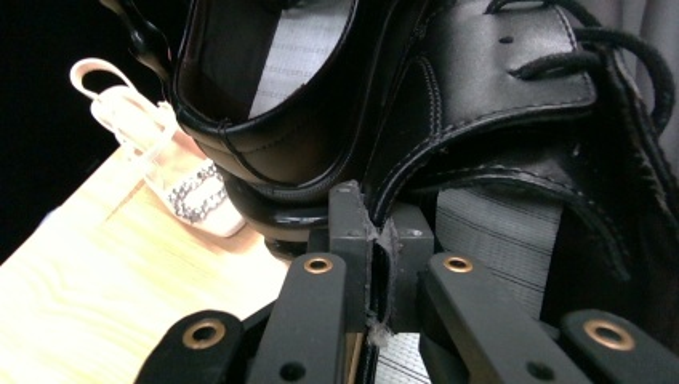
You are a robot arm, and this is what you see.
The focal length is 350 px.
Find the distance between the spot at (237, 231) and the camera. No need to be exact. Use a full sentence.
The picture puts the spot at (237, 231) at a depth of 33 cm.

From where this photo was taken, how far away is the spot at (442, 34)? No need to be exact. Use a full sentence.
In this image, the depth of the spot at (442, 34) is roughly 11 cm.

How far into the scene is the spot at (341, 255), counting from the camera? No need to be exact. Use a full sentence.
The range from the camera to the spot at (341, 255) is 8 cm.

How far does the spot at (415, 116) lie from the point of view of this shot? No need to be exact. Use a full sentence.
The estimated depth of the spot at (415, 116) from the camera is 9 cm.

